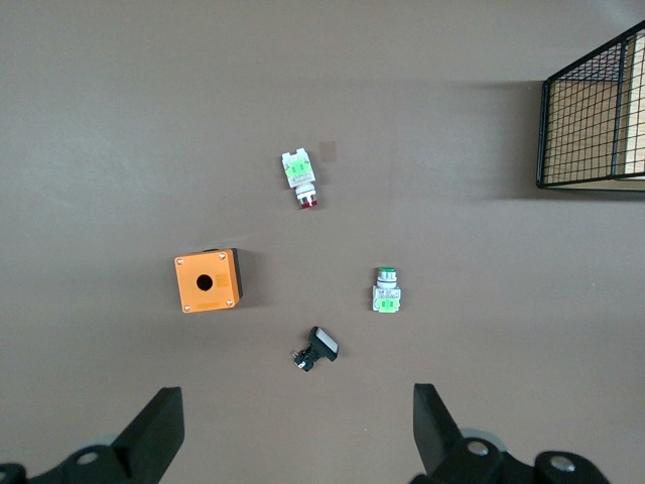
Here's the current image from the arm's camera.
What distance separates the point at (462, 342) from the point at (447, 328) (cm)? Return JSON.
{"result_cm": 3}
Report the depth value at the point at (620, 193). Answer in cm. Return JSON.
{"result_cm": 58}
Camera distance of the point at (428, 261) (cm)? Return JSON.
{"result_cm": 59}
